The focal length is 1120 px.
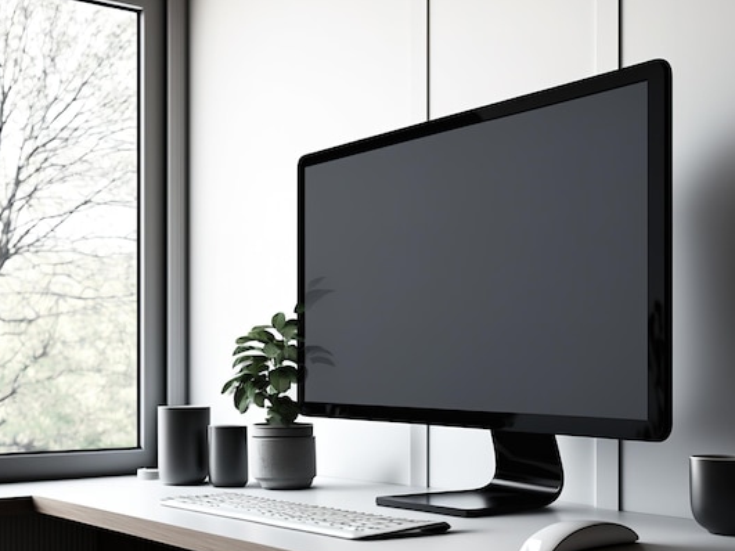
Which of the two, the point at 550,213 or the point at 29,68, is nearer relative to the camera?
the point at 550,213

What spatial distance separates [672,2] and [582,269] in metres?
0.47

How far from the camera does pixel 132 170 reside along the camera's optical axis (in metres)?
2.89

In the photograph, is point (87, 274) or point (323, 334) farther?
point (87, 274)

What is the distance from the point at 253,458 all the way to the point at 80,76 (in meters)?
1.18

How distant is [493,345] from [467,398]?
105 mm

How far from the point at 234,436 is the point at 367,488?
28 centimetres

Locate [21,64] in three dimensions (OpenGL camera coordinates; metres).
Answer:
(-0.84, 0.51, -2.72)

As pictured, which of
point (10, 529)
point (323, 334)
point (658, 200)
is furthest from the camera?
point (10, 529)

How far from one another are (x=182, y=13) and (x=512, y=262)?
63.3 inches

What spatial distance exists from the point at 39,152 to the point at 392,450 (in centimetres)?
116

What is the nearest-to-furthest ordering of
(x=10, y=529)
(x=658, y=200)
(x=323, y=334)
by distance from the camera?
(x=658, y=200) → (x=323, y=334) → (x=10, y=529)

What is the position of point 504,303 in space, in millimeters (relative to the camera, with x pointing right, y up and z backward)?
(209, -43, -1704)

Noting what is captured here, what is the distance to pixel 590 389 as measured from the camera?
5.11 feet

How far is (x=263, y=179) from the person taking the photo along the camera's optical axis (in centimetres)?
267

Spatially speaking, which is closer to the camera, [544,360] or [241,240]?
[544,360]

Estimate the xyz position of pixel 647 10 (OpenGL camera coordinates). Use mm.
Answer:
(444, 421, -1771)

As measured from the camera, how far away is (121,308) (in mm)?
2846

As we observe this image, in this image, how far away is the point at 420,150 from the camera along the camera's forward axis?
189cm

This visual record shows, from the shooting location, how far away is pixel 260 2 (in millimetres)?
2717

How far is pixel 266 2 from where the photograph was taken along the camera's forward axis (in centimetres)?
270

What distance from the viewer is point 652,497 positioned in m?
1.72

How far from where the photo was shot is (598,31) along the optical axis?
184 cm
